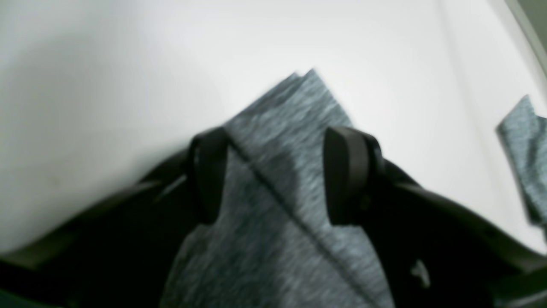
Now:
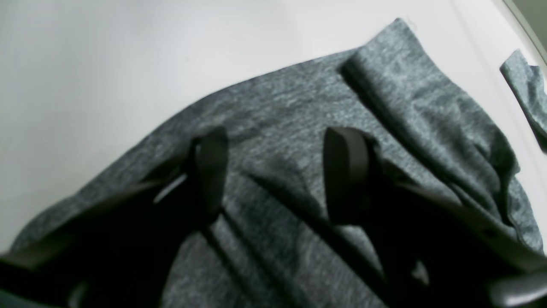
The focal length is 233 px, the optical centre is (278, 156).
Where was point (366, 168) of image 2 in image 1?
on the gripper
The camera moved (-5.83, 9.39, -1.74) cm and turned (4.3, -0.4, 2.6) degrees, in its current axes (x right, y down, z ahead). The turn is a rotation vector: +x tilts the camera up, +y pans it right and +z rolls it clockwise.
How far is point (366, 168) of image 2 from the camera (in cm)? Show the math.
In image 1: it moves with the camera, so can't triangulate
Estimated depth ≈ 8.2 cm
